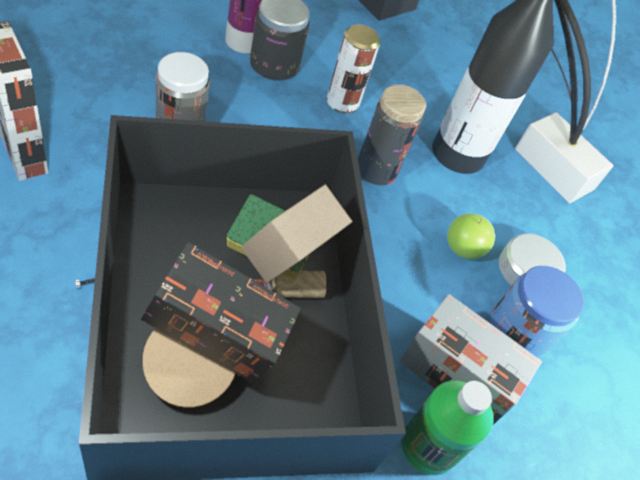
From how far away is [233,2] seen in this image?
1065 millimetres

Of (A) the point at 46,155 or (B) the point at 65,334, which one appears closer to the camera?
(B) the point at 65,334

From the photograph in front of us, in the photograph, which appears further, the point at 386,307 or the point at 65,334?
the point at 386,307

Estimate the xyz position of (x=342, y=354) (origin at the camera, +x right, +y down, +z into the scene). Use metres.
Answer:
(0.027, 0.138, 0.843)

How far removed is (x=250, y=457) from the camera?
2.248 ft

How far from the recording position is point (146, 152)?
88.3 cm

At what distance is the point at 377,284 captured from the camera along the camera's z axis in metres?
0.77

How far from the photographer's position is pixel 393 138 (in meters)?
0.93

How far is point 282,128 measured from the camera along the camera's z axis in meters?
0.88

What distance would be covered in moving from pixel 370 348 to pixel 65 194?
44.3 cm

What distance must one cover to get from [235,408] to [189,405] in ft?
0.19

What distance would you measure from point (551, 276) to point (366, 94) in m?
0.44

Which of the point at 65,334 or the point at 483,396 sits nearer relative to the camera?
the point at 483,396

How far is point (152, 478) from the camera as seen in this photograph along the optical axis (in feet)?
2.32

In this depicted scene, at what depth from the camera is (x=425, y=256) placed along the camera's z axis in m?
0.96

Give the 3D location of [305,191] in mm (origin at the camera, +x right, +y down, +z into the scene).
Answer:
(-20, -68, 980)

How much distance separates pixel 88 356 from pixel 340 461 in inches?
10.87
